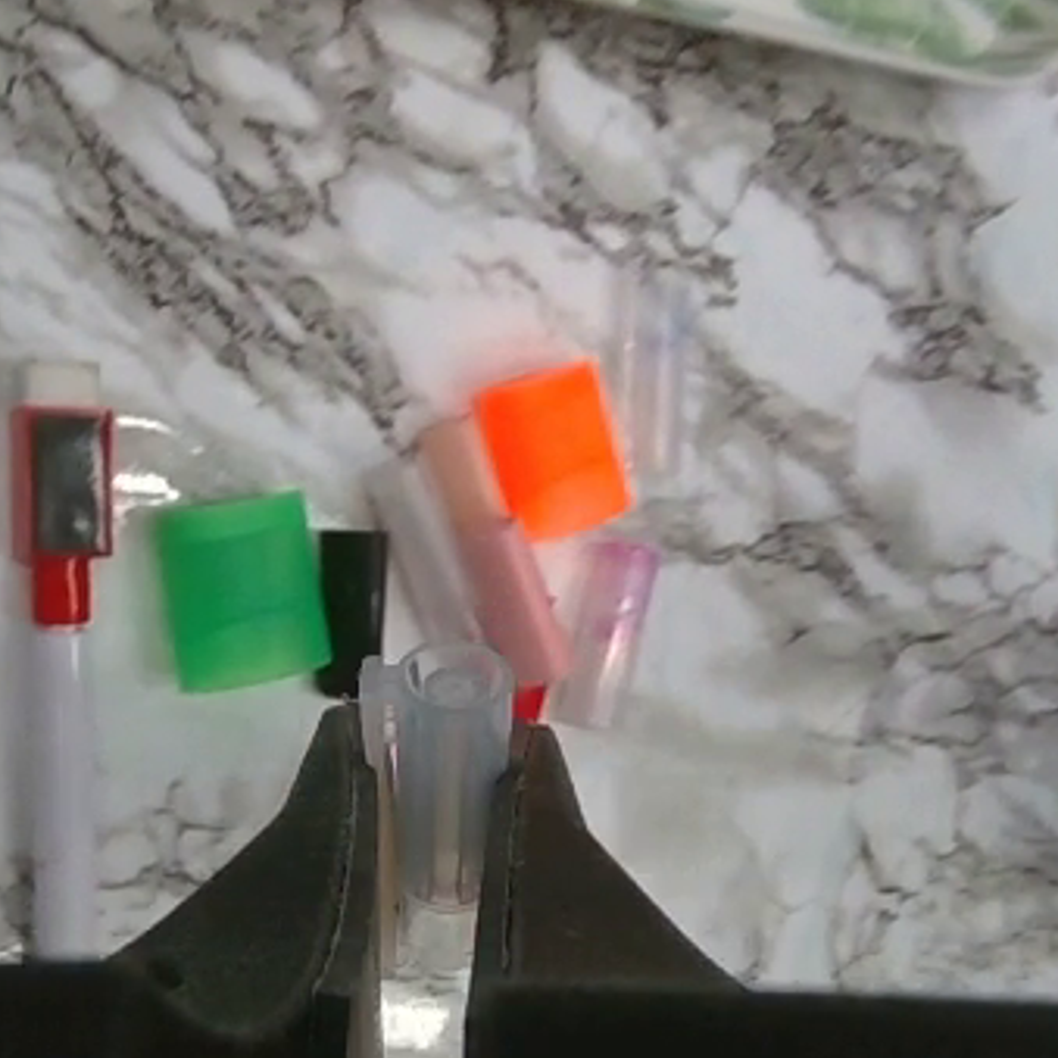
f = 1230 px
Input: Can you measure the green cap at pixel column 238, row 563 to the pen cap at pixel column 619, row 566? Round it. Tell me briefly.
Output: Around 8 cm, point to point.
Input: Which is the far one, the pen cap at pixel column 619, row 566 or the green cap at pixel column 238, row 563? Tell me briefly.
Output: The pen cap is the more distant one.
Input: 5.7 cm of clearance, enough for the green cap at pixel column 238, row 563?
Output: Yes.
